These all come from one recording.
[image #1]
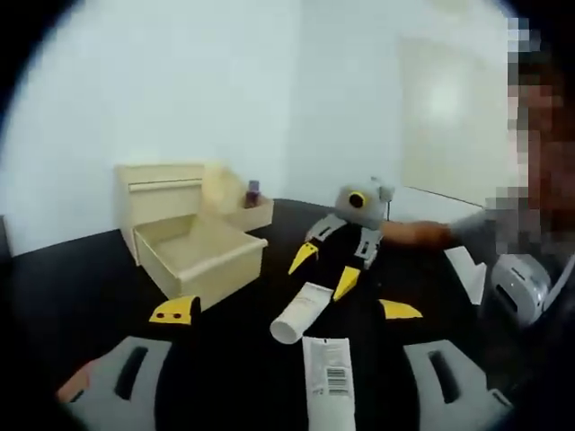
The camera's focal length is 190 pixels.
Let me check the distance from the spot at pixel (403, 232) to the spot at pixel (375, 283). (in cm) 18.2 cm
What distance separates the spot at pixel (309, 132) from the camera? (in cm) 78.0 cm
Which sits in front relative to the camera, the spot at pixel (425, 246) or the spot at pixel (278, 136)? The spot at pixel (425, 246)
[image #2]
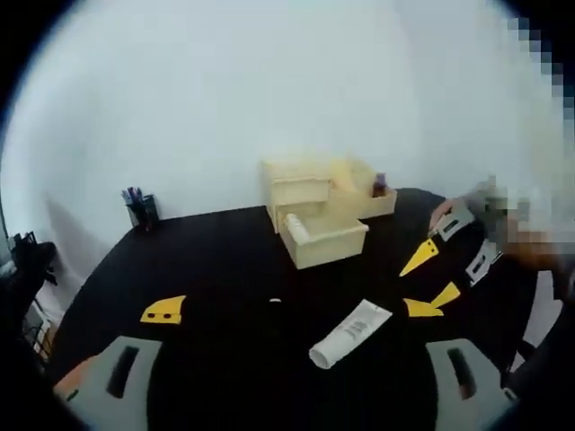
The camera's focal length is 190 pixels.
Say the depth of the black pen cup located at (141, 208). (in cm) 41.2 cm
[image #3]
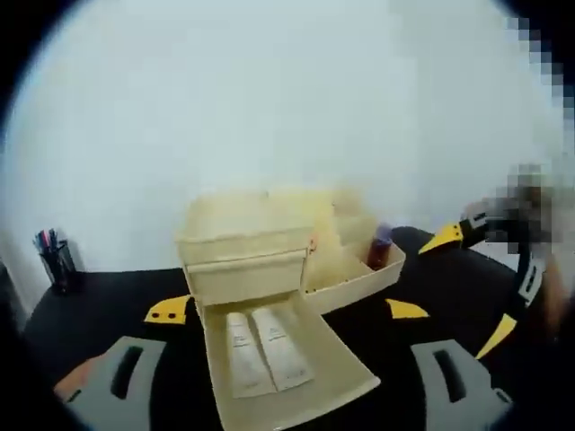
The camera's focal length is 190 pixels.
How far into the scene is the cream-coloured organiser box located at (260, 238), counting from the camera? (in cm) 17.9 cm
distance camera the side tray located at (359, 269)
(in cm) 31.9 cm
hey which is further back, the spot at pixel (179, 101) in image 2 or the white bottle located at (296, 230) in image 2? The spot at pixel (179, 101) in image 2
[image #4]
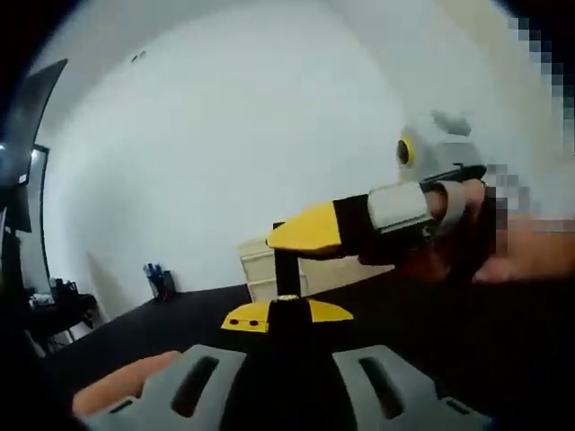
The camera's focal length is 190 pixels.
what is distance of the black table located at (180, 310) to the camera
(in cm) 41.9 cm
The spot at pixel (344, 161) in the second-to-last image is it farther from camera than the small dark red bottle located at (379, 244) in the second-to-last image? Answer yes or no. Yes
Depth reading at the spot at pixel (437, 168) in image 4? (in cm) 10.1 cm
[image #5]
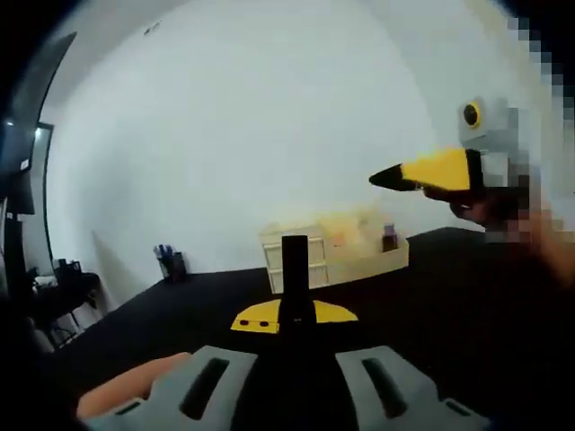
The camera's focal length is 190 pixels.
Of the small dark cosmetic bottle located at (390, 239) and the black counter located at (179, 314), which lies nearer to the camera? The black counter
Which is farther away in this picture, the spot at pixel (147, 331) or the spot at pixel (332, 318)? The spot at pixel (147, 331)
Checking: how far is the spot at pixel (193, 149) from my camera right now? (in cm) 58.5 cm
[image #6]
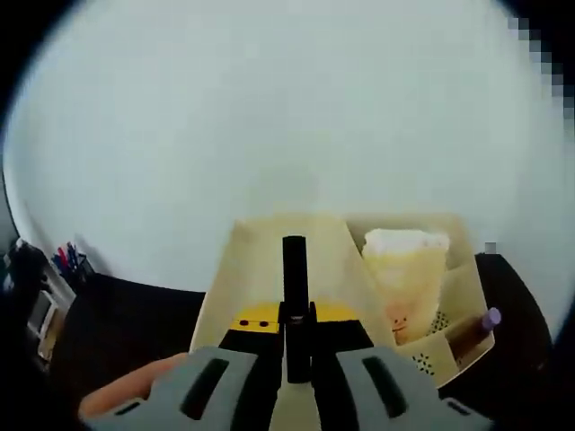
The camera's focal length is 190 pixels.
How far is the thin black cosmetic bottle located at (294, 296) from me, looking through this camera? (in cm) 10.0 cm
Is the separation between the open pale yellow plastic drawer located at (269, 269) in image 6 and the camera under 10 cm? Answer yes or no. No
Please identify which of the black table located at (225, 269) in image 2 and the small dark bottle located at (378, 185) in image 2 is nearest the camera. The black table
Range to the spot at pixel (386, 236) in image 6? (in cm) 17.1 cm
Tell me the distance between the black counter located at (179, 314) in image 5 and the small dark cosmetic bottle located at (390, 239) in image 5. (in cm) 53.7 cm
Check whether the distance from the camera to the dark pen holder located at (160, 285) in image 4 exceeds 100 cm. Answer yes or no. No
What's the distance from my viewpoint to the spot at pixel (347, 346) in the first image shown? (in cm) 14.4 cm
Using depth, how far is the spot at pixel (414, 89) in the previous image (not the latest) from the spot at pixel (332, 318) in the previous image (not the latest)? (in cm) 92.7 cm
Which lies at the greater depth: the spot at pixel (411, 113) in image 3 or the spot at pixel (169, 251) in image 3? The spot at pixel (411, 113) in image 3
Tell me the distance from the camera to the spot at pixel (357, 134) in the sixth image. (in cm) 17.1 cm
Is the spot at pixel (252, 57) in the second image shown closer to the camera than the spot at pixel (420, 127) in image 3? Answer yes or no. Yes
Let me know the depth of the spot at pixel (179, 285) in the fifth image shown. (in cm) 51.2 cm
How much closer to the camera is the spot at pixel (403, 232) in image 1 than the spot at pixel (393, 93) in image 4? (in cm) 25.3 cm
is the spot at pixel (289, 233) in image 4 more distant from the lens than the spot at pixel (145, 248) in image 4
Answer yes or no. No
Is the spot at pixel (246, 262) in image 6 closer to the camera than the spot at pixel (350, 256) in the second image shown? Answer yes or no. Yes
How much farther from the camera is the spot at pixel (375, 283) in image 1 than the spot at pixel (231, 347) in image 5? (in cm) 19.7 cm
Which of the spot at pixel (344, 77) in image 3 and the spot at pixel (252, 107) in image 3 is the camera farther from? The spot at pixel (344, 77) in image 3
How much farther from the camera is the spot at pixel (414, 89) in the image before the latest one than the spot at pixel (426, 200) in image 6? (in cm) 33.9 cm
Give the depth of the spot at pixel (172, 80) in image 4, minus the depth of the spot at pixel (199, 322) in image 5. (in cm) 31.1 cm
